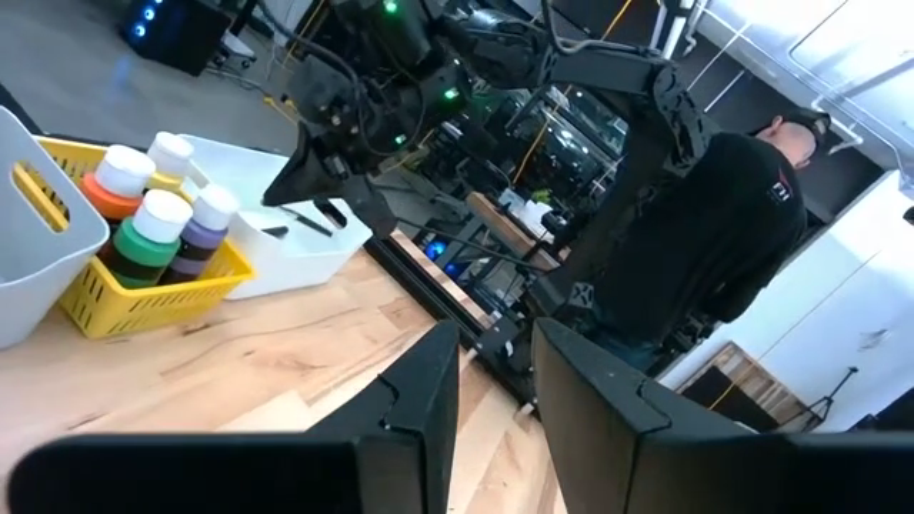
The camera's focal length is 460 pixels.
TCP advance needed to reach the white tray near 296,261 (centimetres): 31.4
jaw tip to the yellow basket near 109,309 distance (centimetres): 27.6
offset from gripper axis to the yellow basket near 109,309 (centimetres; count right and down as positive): (-22.2, 6.5)
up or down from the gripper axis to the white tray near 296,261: down
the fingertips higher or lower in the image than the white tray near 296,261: lower
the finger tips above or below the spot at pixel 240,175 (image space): below
